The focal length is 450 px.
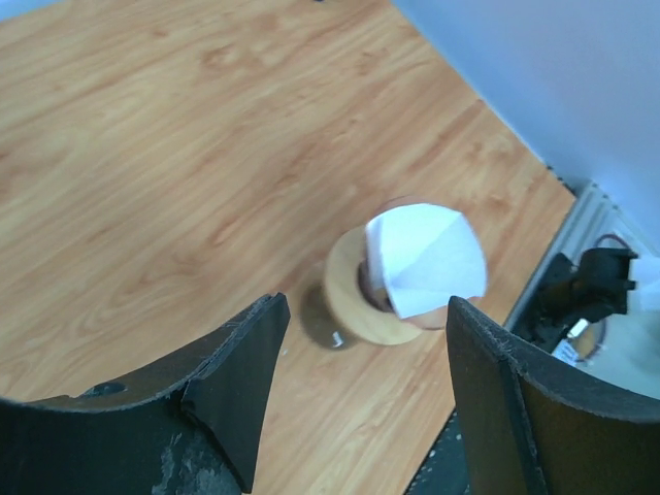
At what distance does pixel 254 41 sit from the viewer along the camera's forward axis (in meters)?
0.653

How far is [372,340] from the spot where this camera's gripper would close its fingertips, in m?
0.262

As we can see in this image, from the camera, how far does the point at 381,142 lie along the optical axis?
0.671 meters

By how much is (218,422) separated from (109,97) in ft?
1.831

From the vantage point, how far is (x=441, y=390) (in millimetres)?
565

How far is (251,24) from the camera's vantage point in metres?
0.662

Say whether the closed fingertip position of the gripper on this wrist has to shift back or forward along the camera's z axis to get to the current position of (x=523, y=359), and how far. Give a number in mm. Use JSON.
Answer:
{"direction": "back", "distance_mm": 60}

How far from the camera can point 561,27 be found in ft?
2.298

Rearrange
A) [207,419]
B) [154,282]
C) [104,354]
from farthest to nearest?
[154,282]
[104,354]
[207,419]

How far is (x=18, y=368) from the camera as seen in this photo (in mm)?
426

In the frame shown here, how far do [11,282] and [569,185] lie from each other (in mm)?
902

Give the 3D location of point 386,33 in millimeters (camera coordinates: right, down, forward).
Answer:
(97, -367, 760)

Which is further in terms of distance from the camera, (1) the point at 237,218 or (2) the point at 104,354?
(1) the point at 237,218

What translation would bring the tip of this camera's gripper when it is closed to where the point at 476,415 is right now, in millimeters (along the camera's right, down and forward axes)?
(25, 22, -45)

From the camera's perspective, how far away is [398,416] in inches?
20.98

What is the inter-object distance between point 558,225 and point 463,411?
734 mm

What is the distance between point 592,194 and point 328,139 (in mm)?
540

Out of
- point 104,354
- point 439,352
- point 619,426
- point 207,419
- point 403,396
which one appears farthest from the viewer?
point 439,352

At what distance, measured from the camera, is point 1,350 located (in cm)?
42.7

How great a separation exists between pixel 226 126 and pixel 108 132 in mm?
135

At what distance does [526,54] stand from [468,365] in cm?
80.9

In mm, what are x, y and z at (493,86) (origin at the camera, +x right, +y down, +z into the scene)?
(315, -311, 836)

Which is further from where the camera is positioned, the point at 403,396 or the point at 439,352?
the point at 439,352

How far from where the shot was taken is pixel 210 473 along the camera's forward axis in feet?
0.277

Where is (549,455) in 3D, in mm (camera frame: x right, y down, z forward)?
(33, 31, 64)

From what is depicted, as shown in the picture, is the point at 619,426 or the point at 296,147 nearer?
the point at 619,426

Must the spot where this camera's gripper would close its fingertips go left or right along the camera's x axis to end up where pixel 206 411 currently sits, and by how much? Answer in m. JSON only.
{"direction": "left", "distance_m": 0.033}
